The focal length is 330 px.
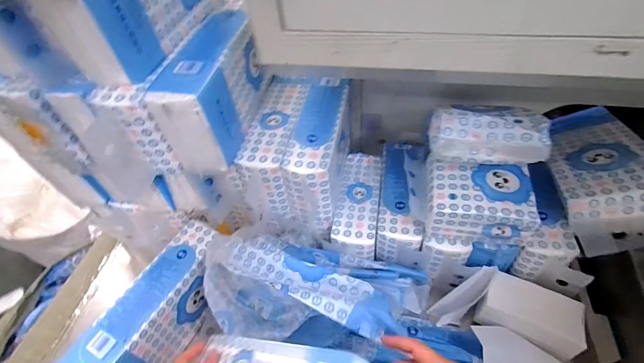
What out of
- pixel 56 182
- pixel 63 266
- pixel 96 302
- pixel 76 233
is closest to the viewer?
pixel 56 182

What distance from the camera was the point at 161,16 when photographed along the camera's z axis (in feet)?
1.649

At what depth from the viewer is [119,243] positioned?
831 millimetres

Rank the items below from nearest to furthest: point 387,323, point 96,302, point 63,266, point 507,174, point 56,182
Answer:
point 387,323, point 507,174, point 56,182, point 96,302, point 63,266

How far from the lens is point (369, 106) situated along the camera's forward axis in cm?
84.4

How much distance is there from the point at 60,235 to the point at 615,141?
1664 millimetres

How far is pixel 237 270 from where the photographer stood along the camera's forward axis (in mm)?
550

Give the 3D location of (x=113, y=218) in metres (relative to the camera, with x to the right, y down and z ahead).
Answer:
(-0.494, 0.088, 0.771)

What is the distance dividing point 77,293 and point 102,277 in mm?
57

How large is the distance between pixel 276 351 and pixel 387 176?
0.427m

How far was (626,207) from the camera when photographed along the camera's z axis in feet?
1.761

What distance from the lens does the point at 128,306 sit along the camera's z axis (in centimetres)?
57.4

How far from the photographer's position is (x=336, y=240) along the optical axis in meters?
0.644

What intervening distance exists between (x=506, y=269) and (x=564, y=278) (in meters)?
0.093

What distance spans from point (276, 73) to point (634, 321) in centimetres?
85.1

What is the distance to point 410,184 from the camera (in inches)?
24.20

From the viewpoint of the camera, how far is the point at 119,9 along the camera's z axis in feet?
1.396

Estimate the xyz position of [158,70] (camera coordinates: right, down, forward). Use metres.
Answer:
(-0.252, -0.171, 0.502)

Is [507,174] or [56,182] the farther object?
[56,182]

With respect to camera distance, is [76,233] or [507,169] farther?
[76,233]

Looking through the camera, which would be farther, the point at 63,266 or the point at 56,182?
the point at 63,266

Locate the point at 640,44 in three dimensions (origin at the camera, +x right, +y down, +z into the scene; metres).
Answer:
(0.319, -0.137, 0.327)

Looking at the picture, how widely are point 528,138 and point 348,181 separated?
0.351m
